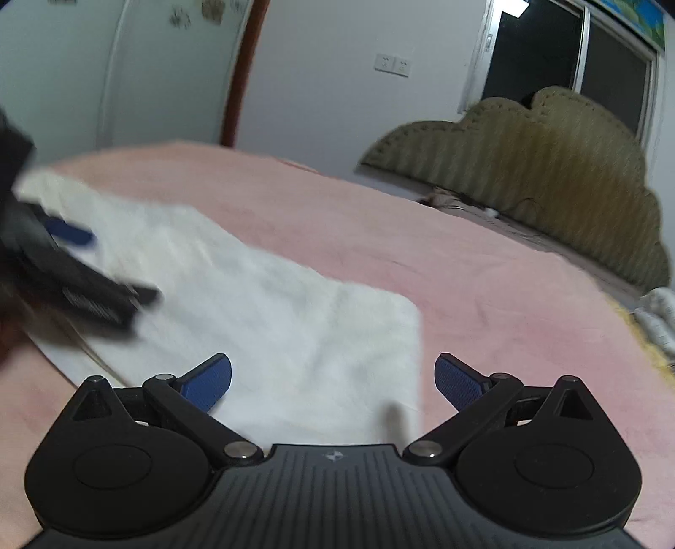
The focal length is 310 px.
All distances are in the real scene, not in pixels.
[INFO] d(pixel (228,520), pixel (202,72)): 62.3 inches
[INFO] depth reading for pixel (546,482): 1.6 inches
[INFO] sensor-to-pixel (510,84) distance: 43.9 inches
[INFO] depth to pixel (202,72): 43.5 inches
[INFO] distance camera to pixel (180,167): 20.3 inches
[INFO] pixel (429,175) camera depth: 51.9 inches
